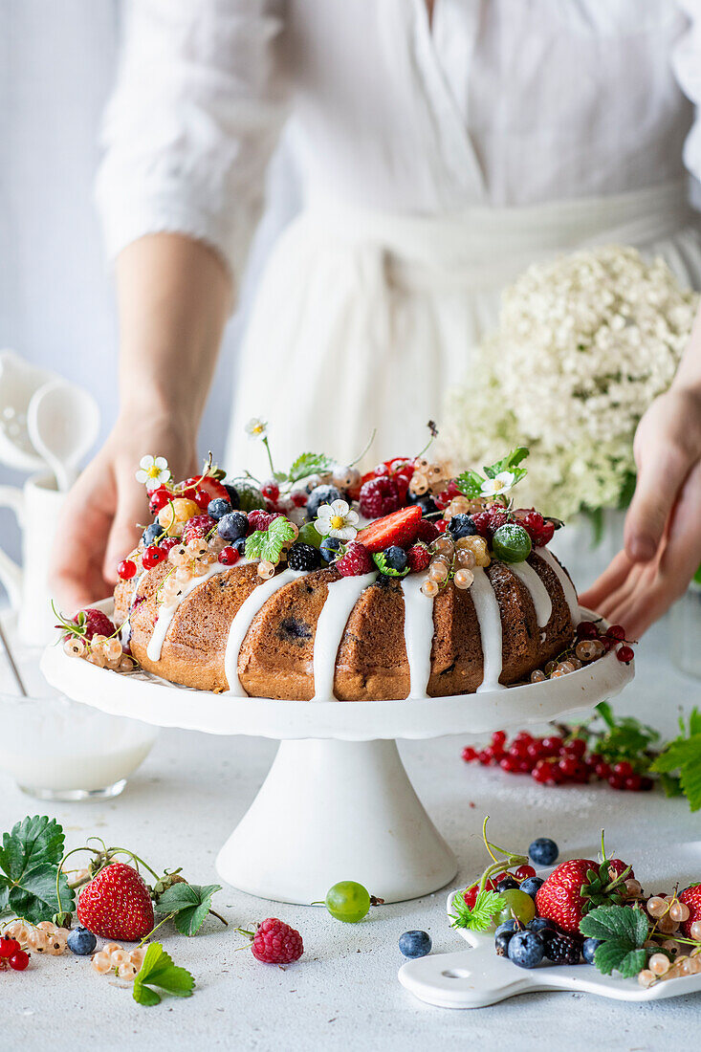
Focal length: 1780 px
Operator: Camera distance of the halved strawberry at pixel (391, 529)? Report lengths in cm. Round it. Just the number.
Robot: 87
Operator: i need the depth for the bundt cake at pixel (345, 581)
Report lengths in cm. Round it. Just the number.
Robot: 86
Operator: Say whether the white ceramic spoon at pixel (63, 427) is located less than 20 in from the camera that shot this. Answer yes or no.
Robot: no
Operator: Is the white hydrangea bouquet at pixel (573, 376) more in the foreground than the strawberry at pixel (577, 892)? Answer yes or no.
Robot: no
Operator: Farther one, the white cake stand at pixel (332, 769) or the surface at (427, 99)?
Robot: surface at (427, 99)
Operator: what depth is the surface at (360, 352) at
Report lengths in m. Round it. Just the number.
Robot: 1.41
